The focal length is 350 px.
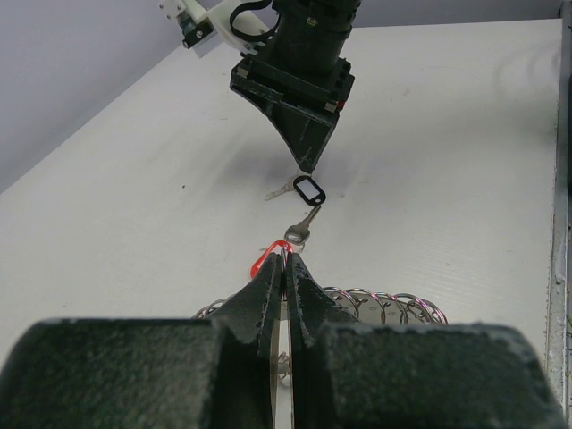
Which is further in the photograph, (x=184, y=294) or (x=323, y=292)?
(x=184, y=294)

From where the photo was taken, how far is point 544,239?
0.288 meters

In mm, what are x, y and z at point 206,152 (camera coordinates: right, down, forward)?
(-108, -89, 478)

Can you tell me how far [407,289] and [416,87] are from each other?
0.305 meters

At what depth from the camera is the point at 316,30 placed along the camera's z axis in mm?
261

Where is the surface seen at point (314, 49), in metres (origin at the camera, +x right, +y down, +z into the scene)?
(0.022, -0.132, 0.273)

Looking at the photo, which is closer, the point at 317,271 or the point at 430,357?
the point at 430,357

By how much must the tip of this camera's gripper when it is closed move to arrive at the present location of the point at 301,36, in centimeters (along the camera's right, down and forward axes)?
(1.2, -15.6, 11.6)

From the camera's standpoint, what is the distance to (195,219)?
1.305 ft

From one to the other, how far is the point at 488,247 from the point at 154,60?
29.08 inches

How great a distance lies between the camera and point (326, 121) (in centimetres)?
30.5

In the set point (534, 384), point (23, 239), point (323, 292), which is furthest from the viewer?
point (23, 239)

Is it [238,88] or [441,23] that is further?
[441,23]

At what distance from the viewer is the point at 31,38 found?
1.801 ft

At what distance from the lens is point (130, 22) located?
687 mm

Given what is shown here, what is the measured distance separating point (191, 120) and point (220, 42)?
0.250m

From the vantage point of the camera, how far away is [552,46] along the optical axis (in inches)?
17.99

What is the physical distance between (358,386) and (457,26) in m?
0.663

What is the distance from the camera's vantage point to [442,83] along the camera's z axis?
460mm

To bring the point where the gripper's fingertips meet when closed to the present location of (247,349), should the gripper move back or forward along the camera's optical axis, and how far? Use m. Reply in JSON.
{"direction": "back", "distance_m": 0.106}

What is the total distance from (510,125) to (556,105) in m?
0.058

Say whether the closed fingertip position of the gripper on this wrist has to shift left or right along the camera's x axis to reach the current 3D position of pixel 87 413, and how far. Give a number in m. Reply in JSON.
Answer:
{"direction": "left", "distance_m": 0.017}

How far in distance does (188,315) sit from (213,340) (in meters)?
0.306

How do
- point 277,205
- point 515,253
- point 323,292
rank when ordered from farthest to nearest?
point 277,205 → point 515,253 → point 323,292

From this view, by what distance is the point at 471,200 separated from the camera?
329mm

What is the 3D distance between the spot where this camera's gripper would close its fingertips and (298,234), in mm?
200

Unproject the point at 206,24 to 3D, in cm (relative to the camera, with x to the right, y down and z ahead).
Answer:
(-6.7, -16.3, 29.3)
